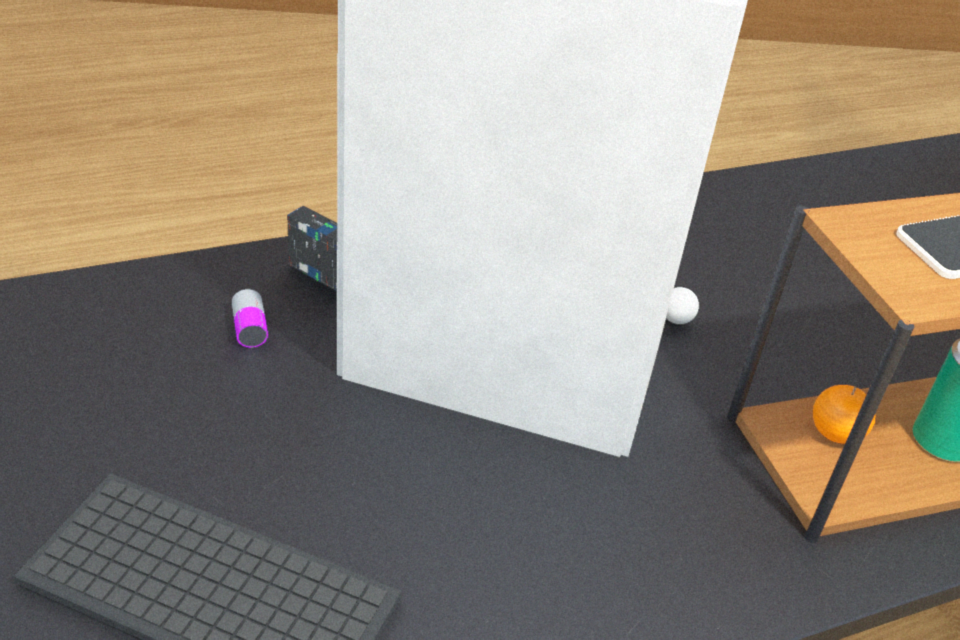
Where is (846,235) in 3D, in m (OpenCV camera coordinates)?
(0.325, -0.075, 0.954)

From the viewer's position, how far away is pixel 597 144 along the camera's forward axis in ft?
2.910

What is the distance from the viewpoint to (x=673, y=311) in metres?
1.242

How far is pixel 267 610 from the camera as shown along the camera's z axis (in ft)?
2.949

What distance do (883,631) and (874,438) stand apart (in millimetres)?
1124

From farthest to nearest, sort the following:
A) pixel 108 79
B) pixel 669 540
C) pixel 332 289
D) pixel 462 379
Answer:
pixel 108 79
pixel 332 289
pixel 462 379
pixel 669 540

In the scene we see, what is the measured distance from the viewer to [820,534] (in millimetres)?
1023

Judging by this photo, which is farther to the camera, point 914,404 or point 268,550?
point 914,404

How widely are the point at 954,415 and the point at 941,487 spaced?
0.074 metres

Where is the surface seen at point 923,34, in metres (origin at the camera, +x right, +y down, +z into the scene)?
(1.709, -1.100, 4.145)

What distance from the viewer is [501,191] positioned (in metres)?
0.943

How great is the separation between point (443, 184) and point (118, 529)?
41.9 centimetres

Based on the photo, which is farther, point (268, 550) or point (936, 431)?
point (936, 431)

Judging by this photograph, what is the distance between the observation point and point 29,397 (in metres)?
1.085

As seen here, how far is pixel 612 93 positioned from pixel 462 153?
147 mm

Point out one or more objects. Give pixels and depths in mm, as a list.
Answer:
- box (313, 245): 1241 mm
- battery (249, 318): 1157 mm

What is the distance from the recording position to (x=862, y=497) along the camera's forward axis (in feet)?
3.481

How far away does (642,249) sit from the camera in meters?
0.935
